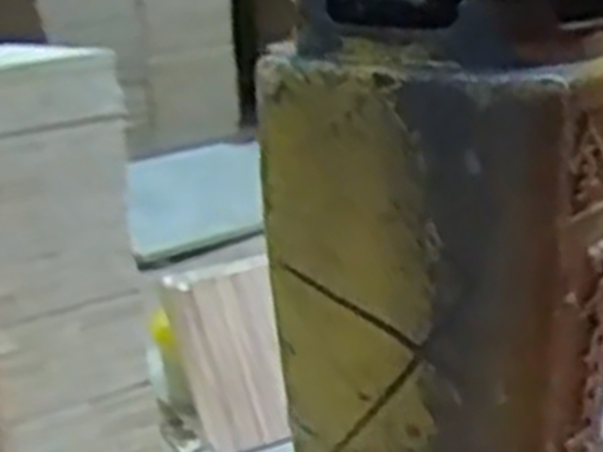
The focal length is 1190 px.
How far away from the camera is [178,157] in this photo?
1.709 m

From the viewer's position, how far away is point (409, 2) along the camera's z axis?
0.628 ft

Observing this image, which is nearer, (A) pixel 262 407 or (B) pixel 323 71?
(B) pixel 323 71

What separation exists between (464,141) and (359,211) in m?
0.024

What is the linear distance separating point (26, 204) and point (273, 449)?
20.7 centimetres

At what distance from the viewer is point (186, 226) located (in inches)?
58.29

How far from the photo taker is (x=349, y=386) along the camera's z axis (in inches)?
8.51

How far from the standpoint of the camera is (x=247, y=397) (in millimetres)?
728

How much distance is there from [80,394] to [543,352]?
0.514 metres

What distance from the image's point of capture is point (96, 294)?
0.676m

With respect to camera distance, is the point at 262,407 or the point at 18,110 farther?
the point at 262,407

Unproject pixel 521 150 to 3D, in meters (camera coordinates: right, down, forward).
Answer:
(0.035, -0.012, 0.187)

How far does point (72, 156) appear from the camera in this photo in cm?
66.1

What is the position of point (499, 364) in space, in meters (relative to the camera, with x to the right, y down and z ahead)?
(0.034, 0.024, 0.201)

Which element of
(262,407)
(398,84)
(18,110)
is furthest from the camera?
(262,407)

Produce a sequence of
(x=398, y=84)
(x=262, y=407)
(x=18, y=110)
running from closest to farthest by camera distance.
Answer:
(x=398, y=84) → (x=18, y=110) → (x=262, y=407)

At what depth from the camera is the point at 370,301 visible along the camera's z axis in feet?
0.678

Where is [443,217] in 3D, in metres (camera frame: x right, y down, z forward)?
(0.023, -0.001, 0.195)

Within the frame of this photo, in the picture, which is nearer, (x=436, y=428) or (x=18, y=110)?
(x=436, y=428)

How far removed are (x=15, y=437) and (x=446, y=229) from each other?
51.3cm

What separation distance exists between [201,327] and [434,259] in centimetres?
54.7

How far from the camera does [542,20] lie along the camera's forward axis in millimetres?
192

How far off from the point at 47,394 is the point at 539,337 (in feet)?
1.666
